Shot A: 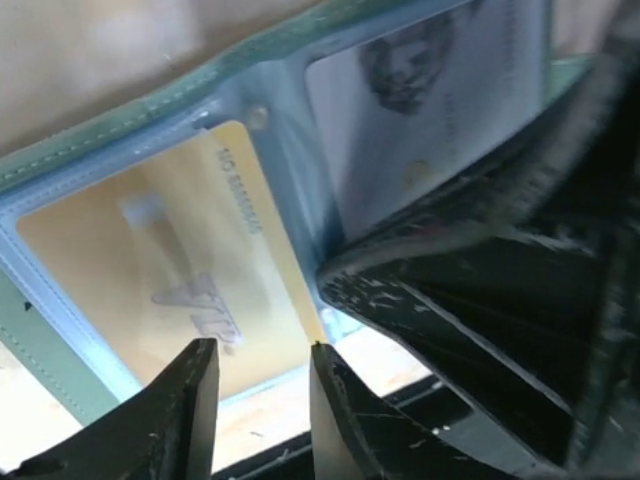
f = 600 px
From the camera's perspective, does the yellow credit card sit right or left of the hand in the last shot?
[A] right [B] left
[B] left
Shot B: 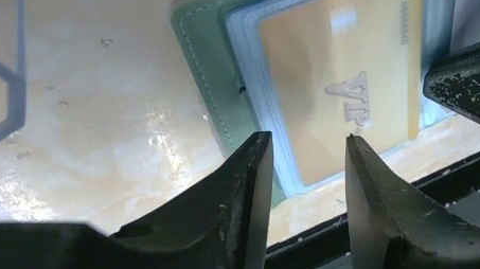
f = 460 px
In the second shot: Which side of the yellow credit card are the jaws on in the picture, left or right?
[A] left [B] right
[A] left
